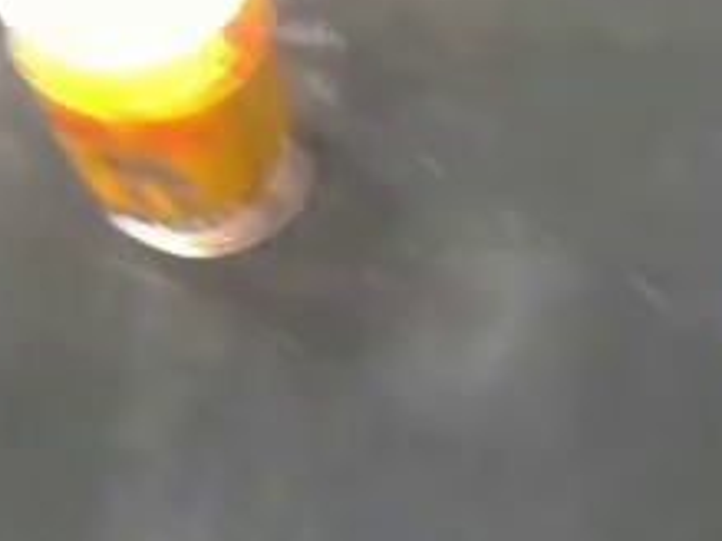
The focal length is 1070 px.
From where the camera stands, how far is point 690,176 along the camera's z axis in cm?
32.4

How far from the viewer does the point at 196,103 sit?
27.3cm

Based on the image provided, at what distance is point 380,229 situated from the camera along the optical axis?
0.327 meters

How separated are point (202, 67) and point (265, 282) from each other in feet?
0.259

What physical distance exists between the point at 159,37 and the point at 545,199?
0.420 ft

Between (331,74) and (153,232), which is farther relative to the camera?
(331,74)

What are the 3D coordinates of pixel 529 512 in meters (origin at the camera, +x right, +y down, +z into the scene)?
(0.043, 0.063, 0.282)

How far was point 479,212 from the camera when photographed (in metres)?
0.325

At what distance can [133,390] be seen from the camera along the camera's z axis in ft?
1.017

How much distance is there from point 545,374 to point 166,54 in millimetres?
133

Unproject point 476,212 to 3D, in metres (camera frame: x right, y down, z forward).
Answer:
(0.034, -0.017, 0.326)

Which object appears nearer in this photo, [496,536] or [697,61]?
[496,536]

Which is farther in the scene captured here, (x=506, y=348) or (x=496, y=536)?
(x=506, y=348)

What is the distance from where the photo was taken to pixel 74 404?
1.017 ft

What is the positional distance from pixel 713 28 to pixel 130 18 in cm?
18.8

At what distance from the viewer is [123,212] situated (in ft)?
1.067

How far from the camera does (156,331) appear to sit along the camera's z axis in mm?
318
